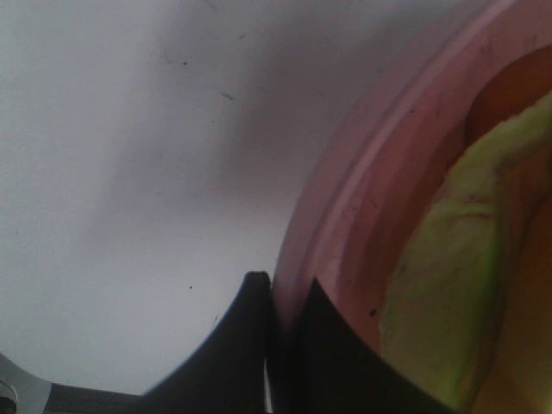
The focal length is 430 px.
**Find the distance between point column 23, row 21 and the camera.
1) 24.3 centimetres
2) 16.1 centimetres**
2) 16.1 centimetres

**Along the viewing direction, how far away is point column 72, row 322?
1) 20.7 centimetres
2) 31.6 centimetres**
1) 20.7 centimetres

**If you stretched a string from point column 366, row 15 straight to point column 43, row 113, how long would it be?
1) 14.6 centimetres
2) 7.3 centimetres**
1) 14.6 centimetres

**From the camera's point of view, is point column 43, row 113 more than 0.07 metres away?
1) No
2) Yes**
2) Yes

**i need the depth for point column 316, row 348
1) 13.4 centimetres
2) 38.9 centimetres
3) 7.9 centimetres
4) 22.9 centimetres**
3) 7.9 centimetres

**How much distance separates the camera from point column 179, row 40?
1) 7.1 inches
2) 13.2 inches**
1) 7.1 inches

